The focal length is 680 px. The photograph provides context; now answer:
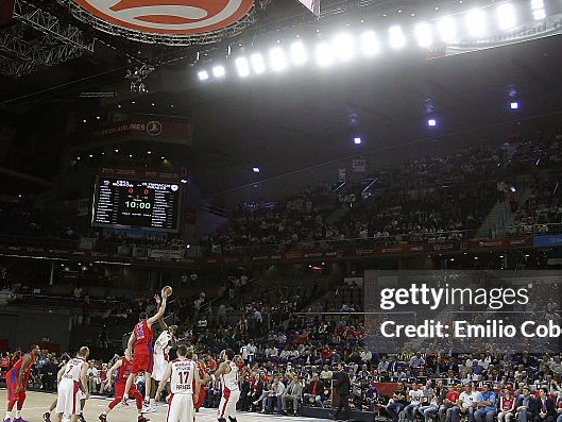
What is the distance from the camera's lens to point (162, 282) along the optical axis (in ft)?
121

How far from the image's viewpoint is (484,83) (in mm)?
25722

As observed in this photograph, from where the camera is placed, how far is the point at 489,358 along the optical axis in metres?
19.4

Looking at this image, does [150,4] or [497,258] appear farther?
[497,258]

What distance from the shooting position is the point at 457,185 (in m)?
29.9

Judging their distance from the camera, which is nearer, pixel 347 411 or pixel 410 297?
pixel 347 411

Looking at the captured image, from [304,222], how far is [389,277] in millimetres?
6596

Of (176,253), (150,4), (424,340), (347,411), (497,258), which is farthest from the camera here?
(176,253)

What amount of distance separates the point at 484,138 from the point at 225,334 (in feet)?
48.6

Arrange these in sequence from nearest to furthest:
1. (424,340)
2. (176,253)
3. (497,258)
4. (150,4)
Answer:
(150,4) < (424,340) < (497,258) < (176,253)

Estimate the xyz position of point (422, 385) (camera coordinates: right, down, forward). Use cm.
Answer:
(378, 467, 1854)

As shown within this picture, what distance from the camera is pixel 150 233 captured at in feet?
112

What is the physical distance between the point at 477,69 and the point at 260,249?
1242 cm

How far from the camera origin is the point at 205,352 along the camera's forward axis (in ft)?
85.3

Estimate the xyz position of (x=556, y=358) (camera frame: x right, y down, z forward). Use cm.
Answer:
(744, 399, 1881)

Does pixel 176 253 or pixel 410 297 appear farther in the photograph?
pixel 176 253

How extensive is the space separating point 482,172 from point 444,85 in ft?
18.1

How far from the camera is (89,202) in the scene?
119 ft

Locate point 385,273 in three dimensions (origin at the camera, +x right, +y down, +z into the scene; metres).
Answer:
(4.16, 2.51, 27.54)

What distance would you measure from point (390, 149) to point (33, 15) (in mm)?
20331

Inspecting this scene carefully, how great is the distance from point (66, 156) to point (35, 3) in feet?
90.5

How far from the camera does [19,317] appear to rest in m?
33.5

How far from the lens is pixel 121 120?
32.2m
